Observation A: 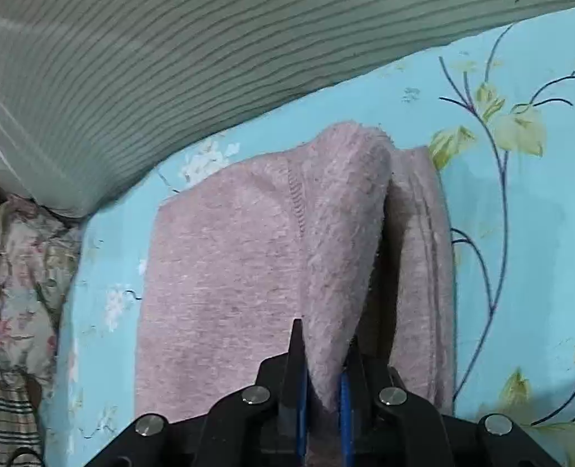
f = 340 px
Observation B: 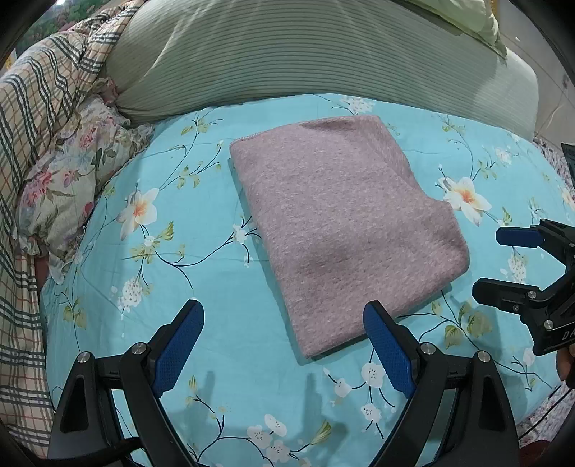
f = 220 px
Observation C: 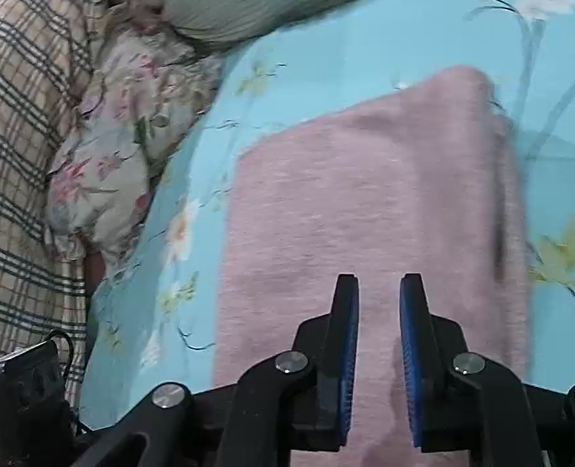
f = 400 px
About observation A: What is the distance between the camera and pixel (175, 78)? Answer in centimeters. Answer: approx. 26.1 centimeters
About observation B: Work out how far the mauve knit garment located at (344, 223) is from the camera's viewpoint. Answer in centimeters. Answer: approx. 22.9 centimeters
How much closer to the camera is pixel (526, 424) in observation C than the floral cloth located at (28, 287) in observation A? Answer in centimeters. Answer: 52.7 centimeters
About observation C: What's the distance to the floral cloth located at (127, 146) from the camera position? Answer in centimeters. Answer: approx. 59.3 centimeters
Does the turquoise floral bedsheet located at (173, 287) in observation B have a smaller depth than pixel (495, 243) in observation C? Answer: no
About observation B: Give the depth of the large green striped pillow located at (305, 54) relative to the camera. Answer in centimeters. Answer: approx. 33.0 centimeters
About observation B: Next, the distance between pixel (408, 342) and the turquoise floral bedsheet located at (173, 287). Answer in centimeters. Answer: approx. 26.5 centimeters
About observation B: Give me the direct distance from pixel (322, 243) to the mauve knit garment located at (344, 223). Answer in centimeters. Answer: approx. 3.6 centimeters
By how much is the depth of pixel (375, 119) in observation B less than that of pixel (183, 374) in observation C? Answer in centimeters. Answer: 9.9 centimeters
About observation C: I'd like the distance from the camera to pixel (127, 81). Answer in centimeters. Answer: approx. 56.3 centimeters
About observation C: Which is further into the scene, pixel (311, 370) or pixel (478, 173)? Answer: pixel (478, 173)
